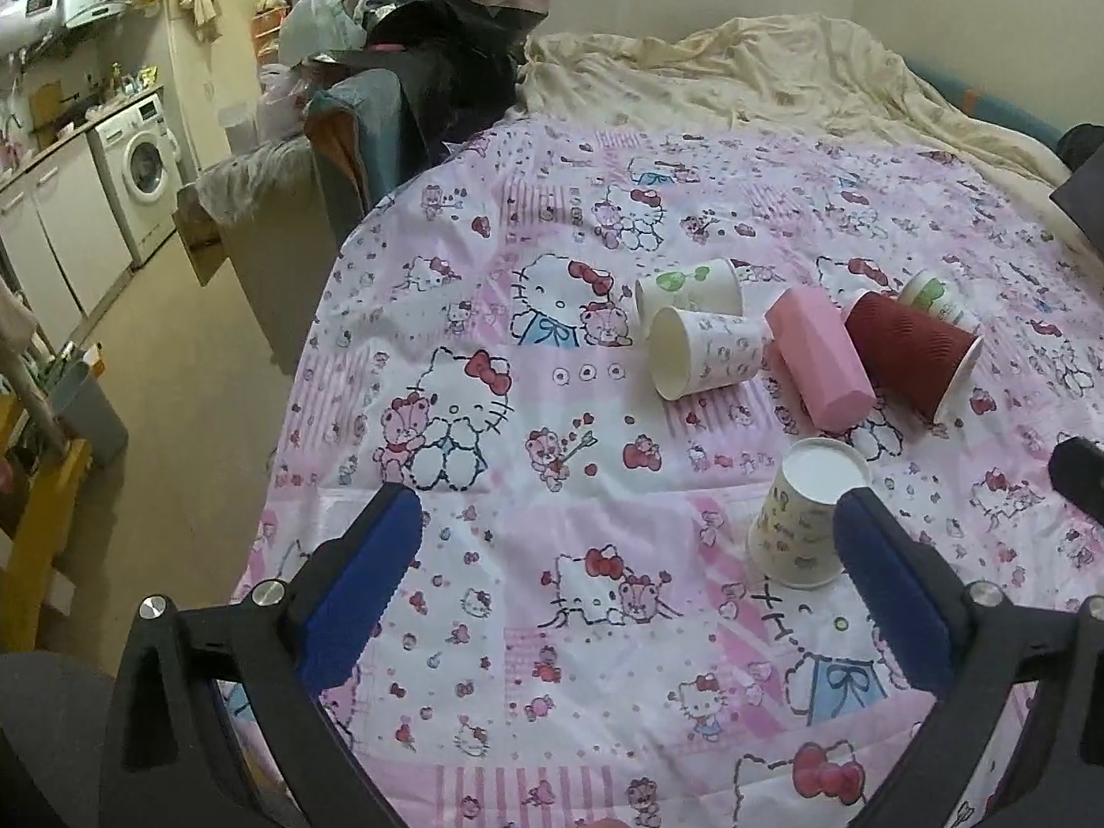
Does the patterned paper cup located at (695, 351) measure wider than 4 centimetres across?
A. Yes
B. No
A
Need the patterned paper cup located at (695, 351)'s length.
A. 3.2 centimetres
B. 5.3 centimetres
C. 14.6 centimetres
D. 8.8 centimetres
D
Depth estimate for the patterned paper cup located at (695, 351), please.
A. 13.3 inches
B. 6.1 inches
A
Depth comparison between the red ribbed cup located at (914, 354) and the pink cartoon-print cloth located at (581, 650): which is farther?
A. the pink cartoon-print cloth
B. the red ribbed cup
B
